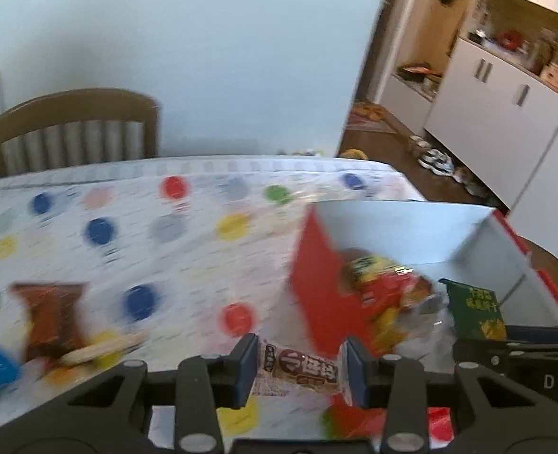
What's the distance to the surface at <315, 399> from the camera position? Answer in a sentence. The distance from the camera to the surface at <315, 399> is 29.4 cm.
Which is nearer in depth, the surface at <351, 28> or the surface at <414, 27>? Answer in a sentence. Between the surface at <414, 27> and the surface at <351, 28>, the nearer to the camera turns out to be the surface at <351, 28>.
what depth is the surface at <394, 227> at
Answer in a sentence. The estimated depth of the surface at <394, 227> from the camera is 39.6 cm.
